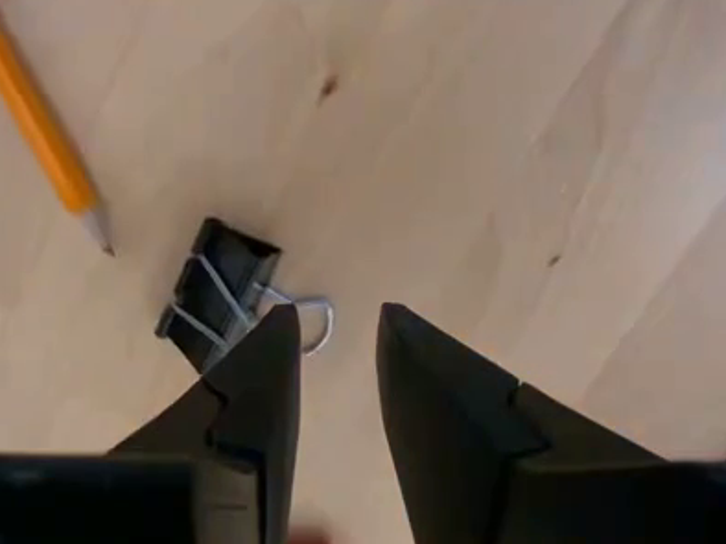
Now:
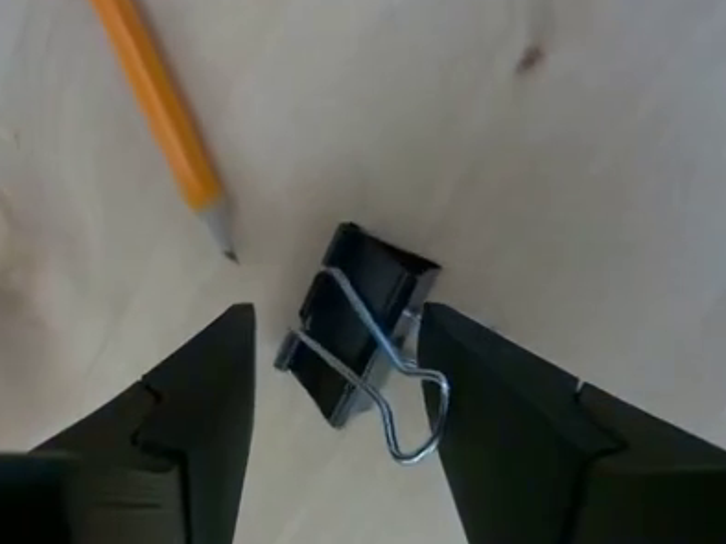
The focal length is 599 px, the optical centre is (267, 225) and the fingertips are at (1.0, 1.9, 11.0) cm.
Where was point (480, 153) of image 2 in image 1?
[300, 160]
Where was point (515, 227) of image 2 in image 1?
[330, 215]
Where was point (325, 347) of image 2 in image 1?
[195, 317]
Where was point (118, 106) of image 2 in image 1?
[0, 129]
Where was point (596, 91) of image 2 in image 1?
[377, 109]
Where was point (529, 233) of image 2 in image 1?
[341, 219]
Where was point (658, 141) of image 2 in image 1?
[422, 143]
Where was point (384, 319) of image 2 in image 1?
[238, 292]
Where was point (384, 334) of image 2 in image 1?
[237, 302]
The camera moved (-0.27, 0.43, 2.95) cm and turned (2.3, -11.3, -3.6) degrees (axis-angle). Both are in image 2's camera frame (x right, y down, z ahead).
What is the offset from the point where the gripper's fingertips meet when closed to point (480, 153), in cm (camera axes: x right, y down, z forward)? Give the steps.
Match in image 1: (300, 160)
Lens distortion: small
Corrected for the turn = (300, 160) rotated by (-2.3, 11.3, 3.6) degrees = (424, 189)
Disparity in x = 424 - 480 = -56 px
Pixels from centre = 424 - 267 = 157 px
Depth = (focal length * move right - pixels from centre * move ahead) / disparity = (599 * (-0.27) - 157 * 2.95) / (-56) = (-161.73 - 463.15) / (-56) = -624.88 / (-56) = 11.2 cm
Right of the camera = (x - centre x) * depth / focal length = (480 - 267) * 11.2 / 599 = 4.0 cm
Down from the camera = (y - centre y) * depth / focal length = (153 - 225) * 11.2 / 599 = -1.3 cm
Offset = (right, down, depth) - fingertips = (4.0, -1.3, 11.2) - (1.0, 1.9, 11.0) = (3.0, -3.2, 0.2) cm
Between the fingers? no
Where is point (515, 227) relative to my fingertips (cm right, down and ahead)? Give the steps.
Match in image 1: (330, 215)
Lens distortion: small
Corrected for the turn = (330, 215) rotated by (-2.3, 11.3, 3.6) degrees = (453, 247)
Disparity in x = 453 - 515 = -62 px
Pixels from centre = 453 - 267 = 186 px
Depth = (focal length * move right - pixels from centre * move ahead) / disparity = (599 * (-0.27) - 186 * 2.95) / (-62) = (-161.73 - 548.7) / (-62) = -710.43 / (-62) = 11.5 cm
Right of the camera = (x - centre x) * depth / focal length = (515 - 267) * 11.5 / 599 = 4.8 cm
Down from the camera = (y - centre y) * depth / focal length = (227 - 225) * 11.5 / 599 = 0.0 cm
Offset = (right, down, depth) - fingertips = (4.8, 0.0, 11.5) - (1.0, 1.9, 11.0) = (3.8, -1.9, 0.5) cm
Between the fingers? maybe
